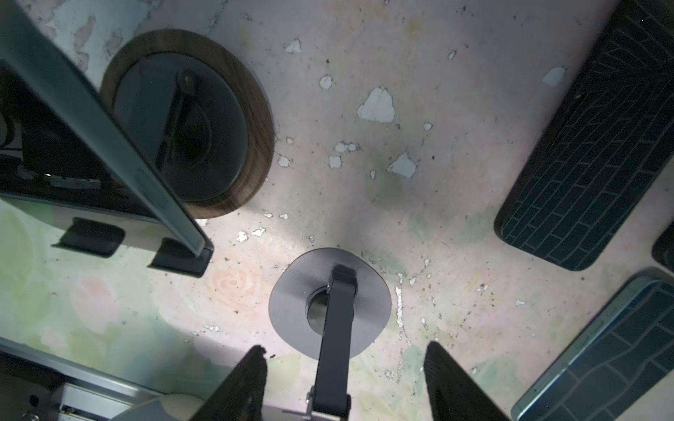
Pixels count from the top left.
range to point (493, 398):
197 mm
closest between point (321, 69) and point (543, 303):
Point (321, 69)
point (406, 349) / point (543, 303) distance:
105 mm
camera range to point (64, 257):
158 mm
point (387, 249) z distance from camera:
160 mm
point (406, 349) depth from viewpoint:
182 mm
